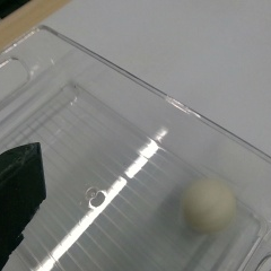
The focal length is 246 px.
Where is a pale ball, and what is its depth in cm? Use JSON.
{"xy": [208, 203], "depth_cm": 16.3}
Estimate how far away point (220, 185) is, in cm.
16.9
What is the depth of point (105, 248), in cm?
20.3
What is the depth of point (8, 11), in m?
1.610
